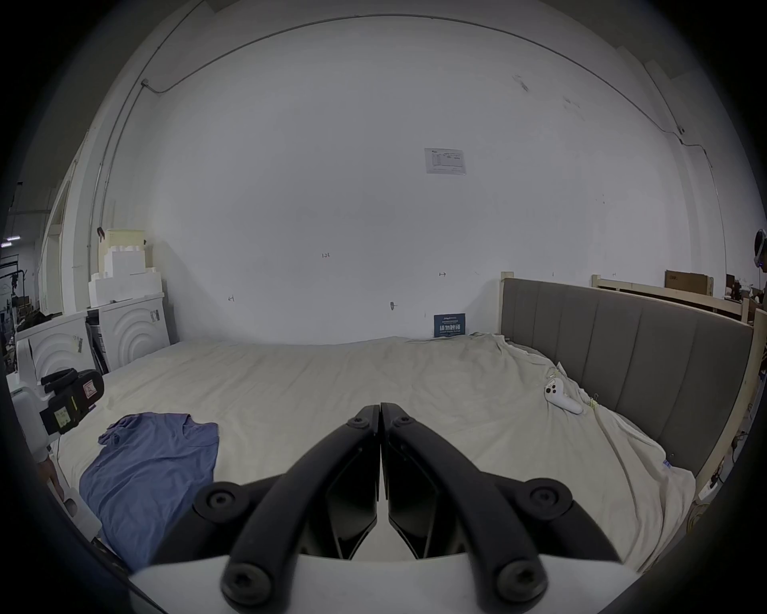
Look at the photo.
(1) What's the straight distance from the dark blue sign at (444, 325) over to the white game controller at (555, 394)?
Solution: 30.1in.
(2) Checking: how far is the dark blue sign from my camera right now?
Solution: 47.4in.
